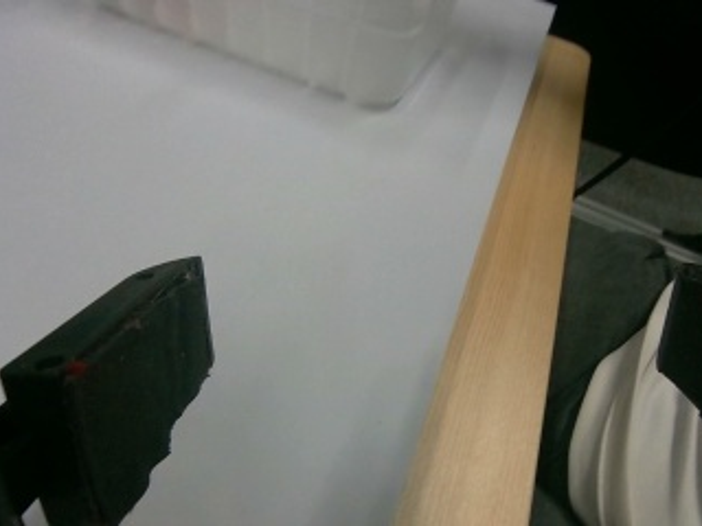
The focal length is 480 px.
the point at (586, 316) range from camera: 28.5 cm
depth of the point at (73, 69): 27.5 cm
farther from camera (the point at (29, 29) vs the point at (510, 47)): the point at (510, 47)
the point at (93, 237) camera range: 20.2 cm
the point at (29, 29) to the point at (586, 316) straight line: 37.5 cm
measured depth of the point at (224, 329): 18.3 cm
